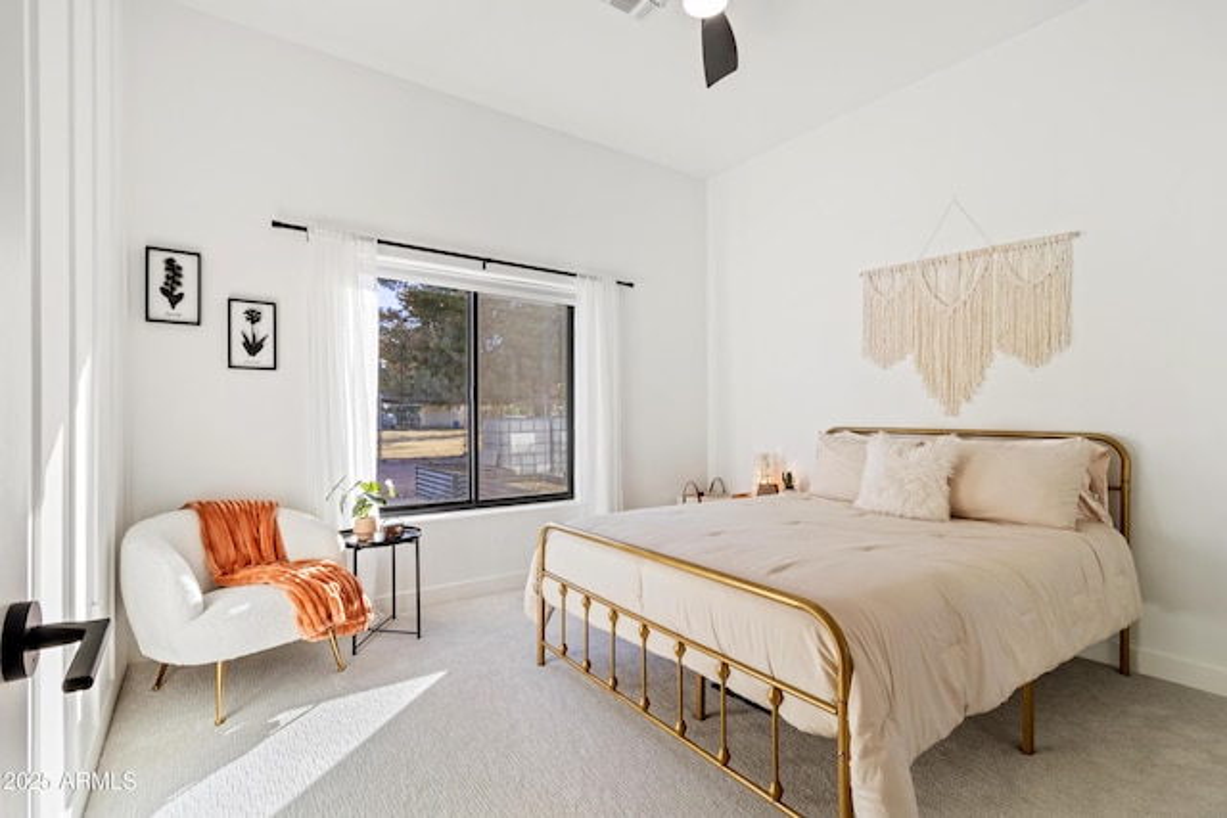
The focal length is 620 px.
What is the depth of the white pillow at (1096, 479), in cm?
287.1
